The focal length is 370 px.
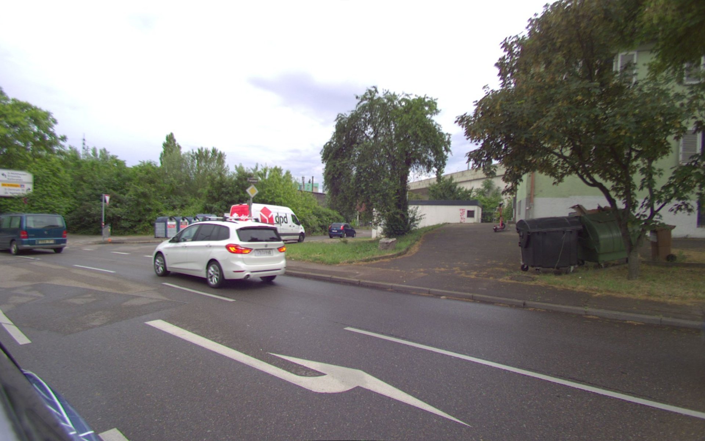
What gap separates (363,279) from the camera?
982 centimetres

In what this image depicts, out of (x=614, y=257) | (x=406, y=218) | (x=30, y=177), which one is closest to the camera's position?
(x=614, y=257)

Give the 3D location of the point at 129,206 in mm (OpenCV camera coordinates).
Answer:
(-22485, -1244, 37813)

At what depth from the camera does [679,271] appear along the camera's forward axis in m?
8.34

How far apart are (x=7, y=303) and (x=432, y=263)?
10.4 metres

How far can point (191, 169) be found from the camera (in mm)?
44634

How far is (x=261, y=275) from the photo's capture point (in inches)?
310

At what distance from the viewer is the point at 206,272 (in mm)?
8890

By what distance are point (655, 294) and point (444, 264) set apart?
209 inches

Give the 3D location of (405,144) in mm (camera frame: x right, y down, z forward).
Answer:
(2480, -3055, 15516)

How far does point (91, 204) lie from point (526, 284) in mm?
41354

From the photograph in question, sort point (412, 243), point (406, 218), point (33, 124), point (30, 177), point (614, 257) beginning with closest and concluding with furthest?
point (614, 257)
point (412, 243)
point (406, 218)
point (30, 177)
point (33, 124)

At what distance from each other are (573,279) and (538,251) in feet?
3.25

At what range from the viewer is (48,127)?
28556 millimetres

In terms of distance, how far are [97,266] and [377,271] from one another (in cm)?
993

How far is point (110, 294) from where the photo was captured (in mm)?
7863

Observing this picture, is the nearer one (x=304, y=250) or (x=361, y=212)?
(x=304, y=250)

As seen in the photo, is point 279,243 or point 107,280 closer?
point 279,243

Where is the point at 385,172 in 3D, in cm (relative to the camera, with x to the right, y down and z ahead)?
(168, -195, 1588)

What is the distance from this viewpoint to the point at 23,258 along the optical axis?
15.7m

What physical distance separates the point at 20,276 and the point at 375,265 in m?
10.3

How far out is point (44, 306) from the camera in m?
6.69

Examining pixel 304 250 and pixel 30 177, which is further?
pixel 30 177
